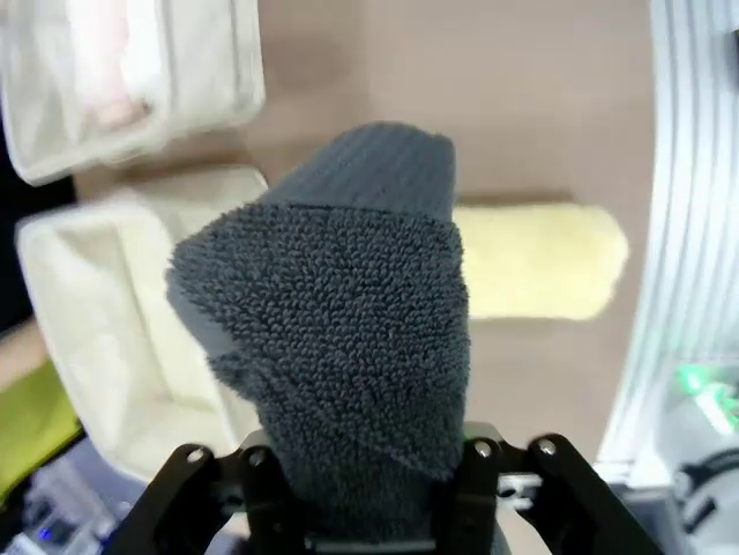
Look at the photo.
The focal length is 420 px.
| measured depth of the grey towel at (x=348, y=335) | 0.09 m |
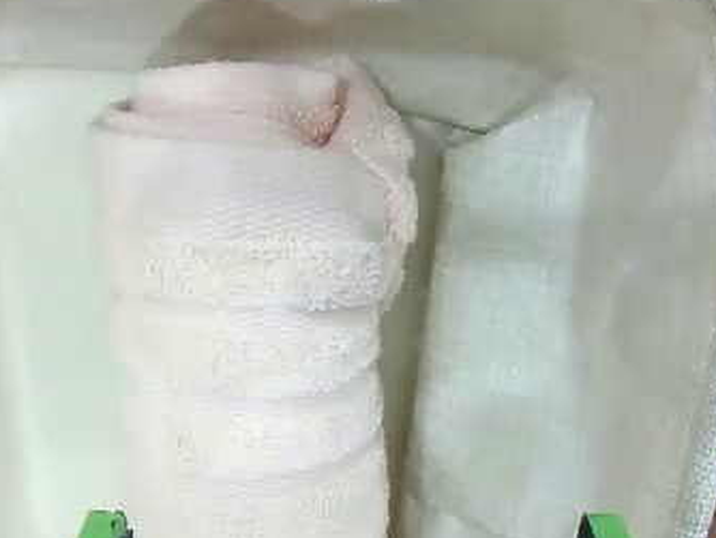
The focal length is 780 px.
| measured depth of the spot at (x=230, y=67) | 0.16 m |
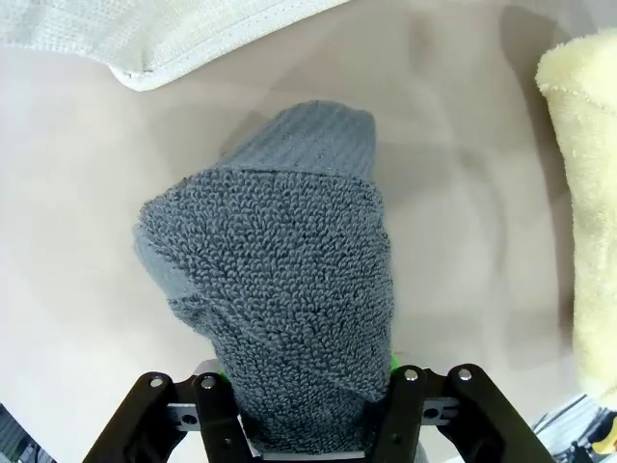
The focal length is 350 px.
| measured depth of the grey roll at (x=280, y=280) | 0.09 m |
